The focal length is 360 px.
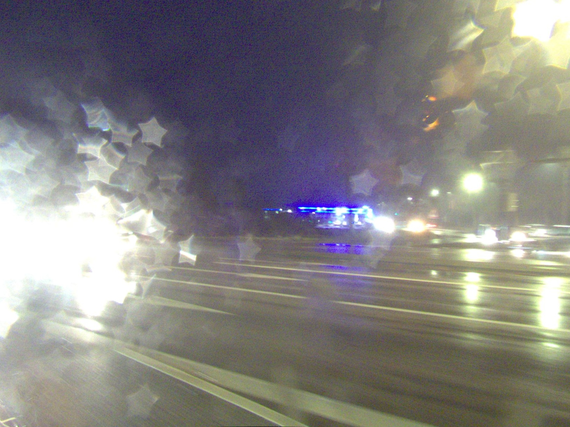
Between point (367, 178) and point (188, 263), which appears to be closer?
point (188, 263)

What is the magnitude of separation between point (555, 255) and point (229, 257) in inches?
615

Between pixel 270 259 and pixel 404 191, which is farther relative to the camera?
pixel 404 191

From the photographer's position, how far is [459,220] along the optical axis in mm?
24199

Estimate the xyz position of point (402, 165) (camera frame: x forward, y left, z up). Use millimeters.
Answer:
(40486, -12917, 5212)

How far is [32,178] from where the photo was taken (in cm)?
6187

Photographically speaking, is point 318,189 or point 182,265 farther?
point 318,189

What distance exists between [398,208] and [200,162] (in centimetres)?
2587

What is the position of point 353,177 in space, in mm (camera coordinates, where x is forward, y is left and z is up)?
(33350, -6288, 3267)

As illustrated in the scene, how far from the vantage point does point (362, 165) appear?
113 feet

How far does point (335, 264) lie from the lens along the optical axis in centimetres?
1200

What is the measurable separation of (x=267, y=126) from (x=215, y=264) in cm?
930

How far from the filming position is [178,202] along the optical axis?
47.5m

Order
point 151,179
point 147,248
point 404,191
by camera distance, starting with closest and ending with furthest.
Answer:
point 147,248 → point 404,191 → point 151,179

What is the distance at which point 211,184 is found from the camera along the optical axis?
4754 centimetres

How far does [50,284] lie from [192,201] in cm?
3557

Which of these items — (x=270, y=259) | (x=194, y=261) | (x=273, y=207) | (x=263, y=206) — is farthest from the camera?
(x=263, y=206)

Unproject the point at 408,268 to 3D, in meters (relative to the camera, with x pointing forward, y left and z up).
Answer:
(12.09, -4.06, -1.76)

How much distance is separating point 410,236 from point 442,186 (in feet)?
34.4

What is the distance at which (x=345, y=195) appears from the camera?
36.5 meters

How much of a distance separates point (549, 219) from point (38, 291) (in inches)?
3505

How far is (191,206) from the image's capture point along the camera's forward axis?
4566 cm

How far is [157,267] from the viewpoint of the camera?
33.7 ft
